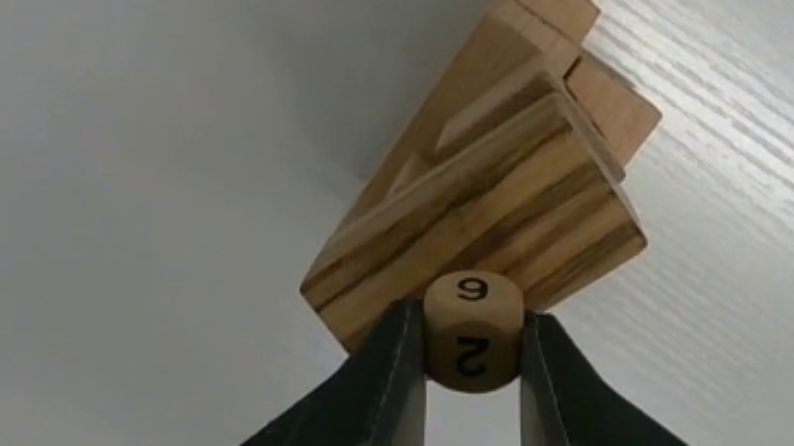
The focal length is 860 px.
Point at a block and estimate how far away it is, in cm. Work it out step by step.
Location: (475, 311)
Edges: (474, 272), (474, 392)
Size in the image = 392 - 272 = 120 px
True size ≈ 2.0 cm
Depth = focal length × true size / size in the image = 860 × 2.0 / 120 = 14.3 cm
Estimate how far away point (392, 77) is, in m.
0.236
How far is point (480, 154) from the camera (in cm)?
16.1
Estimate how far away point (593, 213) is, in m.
0.154
